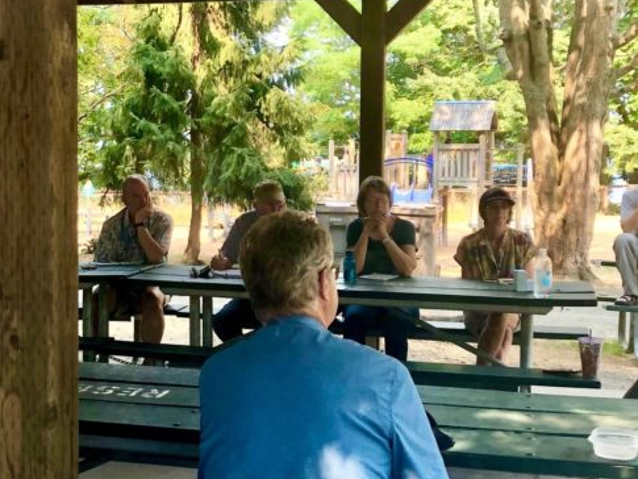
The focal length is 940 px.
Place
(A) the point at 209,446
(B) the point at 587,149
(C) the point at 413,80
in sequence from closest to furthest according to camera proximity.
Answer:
(A) the point at 209,446
(B) the point at 587,149
(C) the point at 413,80

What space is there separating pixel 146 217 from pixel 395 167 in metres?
15.8

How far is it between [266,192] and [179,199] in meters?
14.2

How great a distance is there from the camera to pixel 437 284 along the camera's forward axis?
5309mm

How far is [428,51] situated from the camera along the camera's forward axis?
24.2m

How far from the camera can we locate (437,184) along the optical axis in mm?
17893

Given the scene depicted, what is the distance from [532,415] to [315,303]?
1.29 m

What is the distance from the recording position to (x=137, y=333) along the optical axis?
6210mm

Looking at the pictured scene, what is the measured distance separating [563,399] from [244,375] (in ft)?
5.30

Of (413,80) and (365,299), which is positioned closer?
(365,299)

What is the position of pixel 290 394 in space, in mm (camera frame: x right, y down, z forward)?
(-61, 307, 1891)

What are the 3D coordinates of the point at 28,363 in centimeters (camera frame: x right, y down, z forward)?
(-64, 27, 203)

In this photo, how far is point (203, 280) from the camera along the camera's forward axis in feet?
17.7

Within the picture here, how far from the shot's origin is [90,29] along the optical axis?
18.4 m

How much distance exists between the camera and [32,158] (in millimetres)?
1971

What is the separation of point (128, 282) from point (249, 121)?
33.6 ft

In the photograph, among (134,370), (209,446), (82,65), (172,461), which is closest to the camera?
(209,446)

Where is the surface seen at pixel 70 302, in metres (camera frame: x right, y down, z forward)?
(-0.56, 0.14, 2.07)

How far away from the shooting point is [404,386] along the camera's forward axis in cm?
195

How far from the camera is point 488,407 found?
312 cm

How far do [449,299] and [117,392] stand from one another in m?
2.26

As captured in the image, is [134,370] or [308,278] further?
[134,370]

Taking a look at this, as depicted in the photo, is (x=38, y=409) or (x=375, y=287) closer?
(x=38, y=409)
